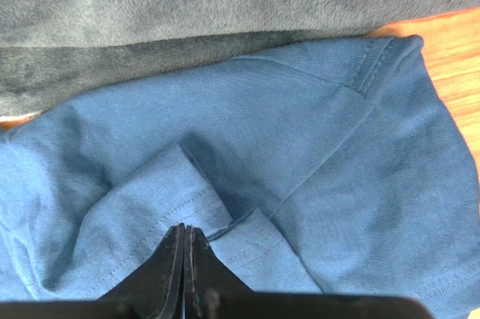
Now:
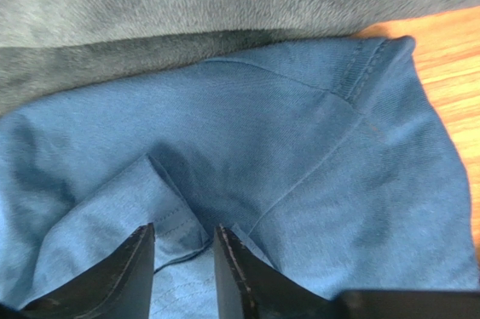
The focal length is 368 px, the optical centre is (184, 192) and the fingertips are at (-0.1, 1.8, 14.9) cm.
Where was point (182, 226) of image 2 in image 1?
[208, 206]
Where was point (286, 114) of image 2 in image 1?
[304, 106]
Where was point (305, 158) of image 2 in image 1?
[321, 146]
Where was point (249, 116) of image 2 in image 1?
[271, 108]
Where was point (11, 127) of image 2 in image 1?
[61, 116]
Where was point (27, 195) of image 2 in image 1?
[72, 177]
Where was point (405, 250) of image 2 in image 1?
[416, 234]
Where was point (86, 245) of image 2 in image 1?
[122, 223]
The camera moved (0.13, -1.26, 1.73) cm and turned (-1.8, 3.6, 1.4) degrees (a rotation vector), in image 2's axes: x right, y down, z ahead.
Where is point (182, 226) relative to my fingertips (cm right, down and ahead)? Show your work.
Same point in image 1: (208, 206)
Lens distortion: small
With the camera's turn undone = (208, 206) rotated by (1.8, -3.6, -1.4) degrees = (185, 194)
Shift in y = 194 − 226 = -32 px
Pixels from centre = 194 − 192 = 2 px
Depth = (focal length × move down − pixels from centre × move ahead) ÷ shift = (368 × (-1.26) − 2 × 1.73) ÷ (-32) = (-463.68 − 3.46) ÷ (-32) = -467.14 ÷ (-32) = 14.6 cm
Right of the camera = (x − centre x) × depth ÷ focal length = (182 − 184) × 14.6 ÷ 368 = -0.1 cm
Down from the camera = (y − centre y) × depth ÷ focal length = (226 − 192) × 14.6 ÷ 368 = 1.3 cm
Offset = (right, down, depth) − fingertips = (-0.1, 1.3, 14.6) − (-0.1, 1.8, 14.9) = (0.0, -0.5, -0.3) cm
Is that point where the fingertips would close? yes
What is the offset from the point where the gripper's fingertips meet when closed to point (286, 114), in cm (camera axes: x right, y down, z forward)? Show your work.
Same point in image 1: (304, 106)
Lens distortion: small
With the camera's turn undone = (304, 106) rotated by (1.8, -3.6, -1.4) degrees = (278, 93)
Shift in y = 93 − 114 = -21 px
Pixels from centre = 93 − 192 = -99 px
Depth = (focal length × move down − pixels from centre × move ahead) ÷ shift = (368 × (-1.26) − (-99) × 1.73) ÷ (-21) = (-463.68 − (-171.27)) ÷ (-21) = -292.41 ÷ (-21) = 13.9 cm
Right of the camera = (x − centre x) × depth ÷ focal length = (286 − 184) × 13.9 ÷ 368 = 3.9 cm
Down from the camera = (y − centre y) × depth ÷ focal length = (114 − 192) × 13.9 ÷ 368 = -2.9 cm
Offset = (right, down, depth) − fingertips = (3.9, -2.9, 13.9) − (-0.1, 1.8, 14.9) = (4.0, -4.7, -1.0) cm
Is that point where the fingertips would close? no
